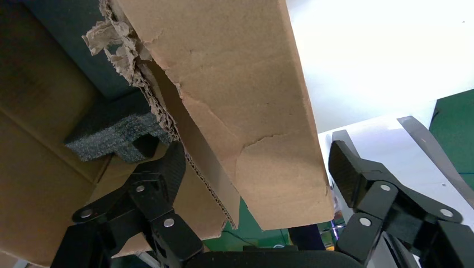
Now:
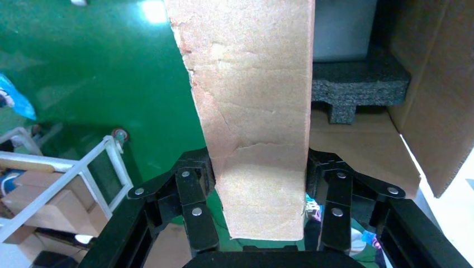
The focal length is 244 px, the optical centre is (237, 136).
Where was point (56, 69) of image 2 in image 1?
out of view
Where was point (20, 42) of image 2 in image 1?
out of view
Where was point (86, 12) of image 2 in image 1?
out of view
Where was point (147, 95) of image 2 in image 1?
hidden
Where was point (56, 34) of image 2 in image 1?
out of view
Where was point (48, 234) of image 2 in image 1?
out of view
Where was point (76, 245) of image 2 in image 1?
out of view
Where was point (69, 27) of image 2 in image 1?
out of view
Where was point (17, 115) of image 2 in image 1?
out of view
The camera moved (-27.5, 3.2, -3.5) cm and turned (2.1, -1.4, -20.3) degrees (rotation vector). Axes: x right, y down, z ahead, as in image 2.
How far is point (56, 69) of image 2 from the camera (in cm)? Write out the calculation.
Match in image 1: out of view, so can't triangulate
Depth by eye ≈ 148.4 cm
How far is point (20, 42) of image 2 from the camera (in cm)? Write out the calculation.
Match in image 1: out of view, so can't triangulate
Depth by eye ≈ 141.9 cm
